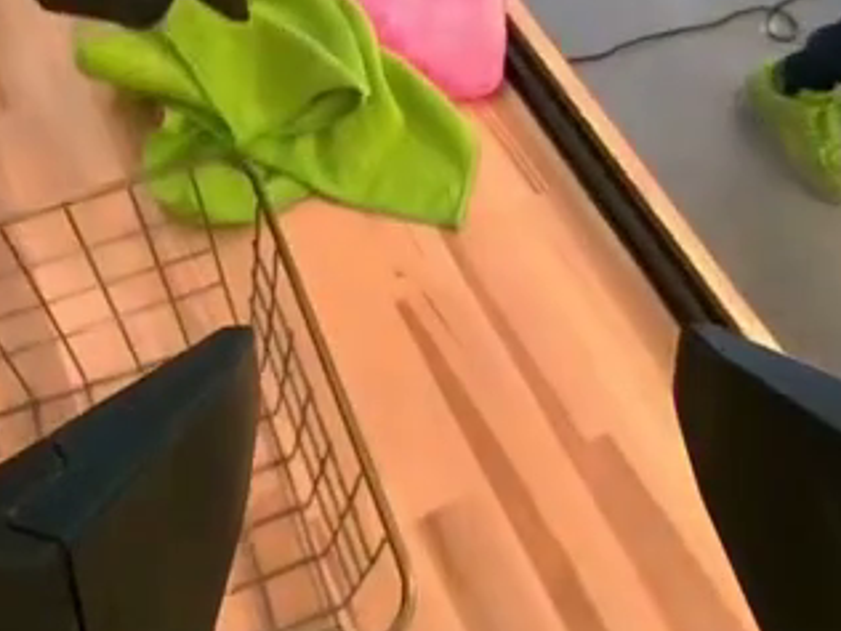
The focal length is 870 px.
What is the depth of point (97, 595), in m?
0.061
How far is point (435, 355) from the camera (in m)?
0.477
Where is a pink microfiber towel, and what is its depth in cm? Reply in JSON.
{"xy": [429, 1], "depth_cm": 56.7}
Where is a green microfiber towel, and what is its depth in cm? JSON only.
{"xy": [283, 91], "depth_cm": 52.2}
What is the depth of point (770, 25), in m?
1.799
